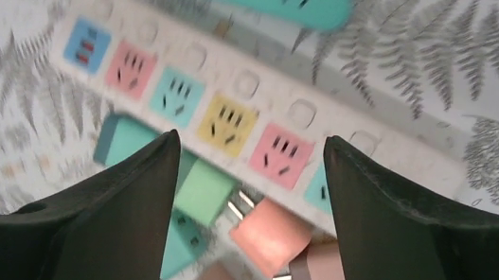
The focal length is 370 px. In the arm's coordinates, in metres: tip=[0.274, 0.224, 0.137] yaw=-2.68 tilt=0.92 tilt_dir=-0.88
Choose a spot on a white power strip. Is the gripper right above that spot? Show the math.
White power strip: pixel (260, 125)
Where the gripper would land: (294, 127)
Gap right in the image ≈ -0.023 m
Gap up in the image ≈ 0.001 m
Image right, in the arm's axes = (cos(yaw), sin(yaw)) = (cos(-2.68), sin(-2.68)) = (-0.895, -0.445)
Image up, in the arm's axes = (-sin(yaw), cos(yaw)) = (0.445, -0.895)
Move = gap right * image right + gap up * image up = -0.023 * (-0.895, -0.445) + 0.001 * (0.445, -0.895) = (0.021, 0.009) m
Goal = tip + move = (0.274, 0.224) + (0.021, 0.009) = (0.295, 0.233) m
Distance to move = sqrt(0.021^2 + 0.009^2) = 0.023 m
Lined up (within 0.02 m)? 0.023 >= 0.02, so no
